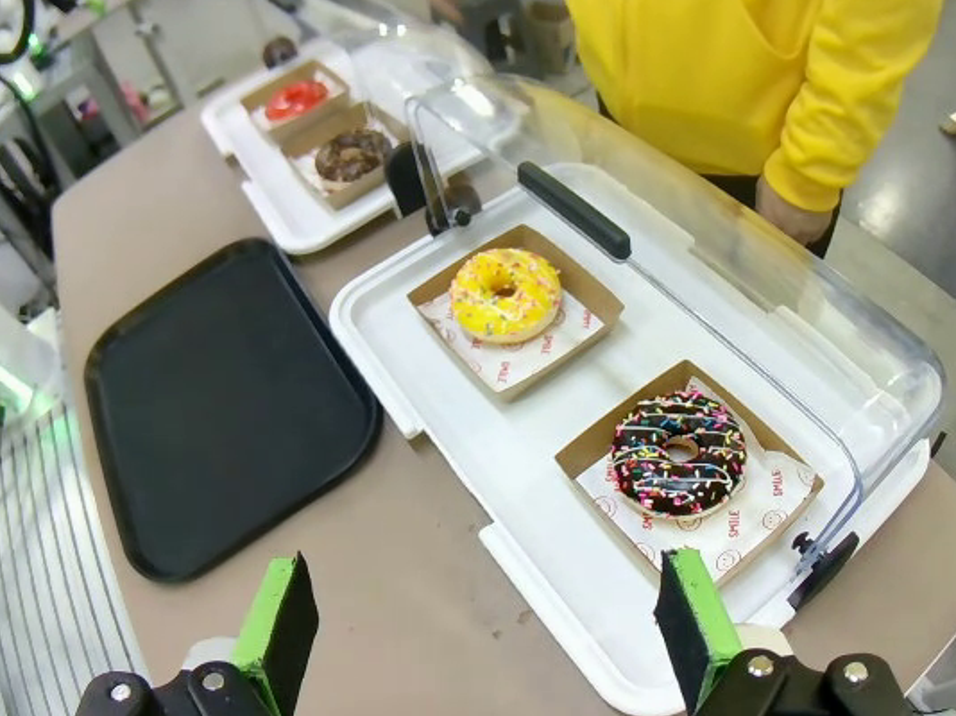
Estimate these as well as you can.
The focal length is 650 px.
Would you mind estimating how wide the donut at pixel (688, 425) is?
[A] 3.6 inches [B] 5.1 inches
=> A
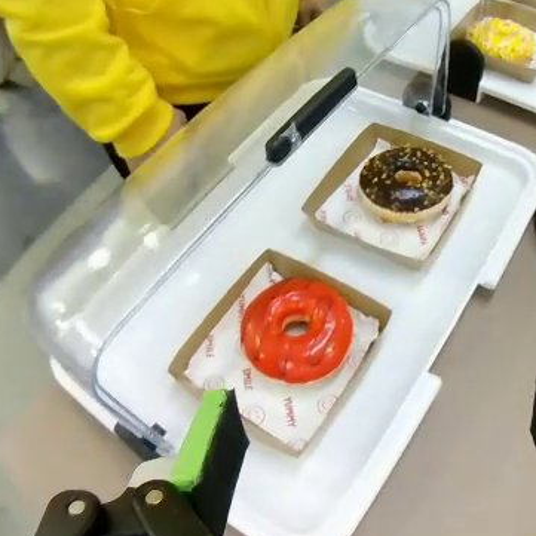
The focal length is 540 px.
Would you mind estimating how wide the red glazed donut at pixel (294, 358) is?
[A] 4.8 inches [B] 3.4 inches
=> B
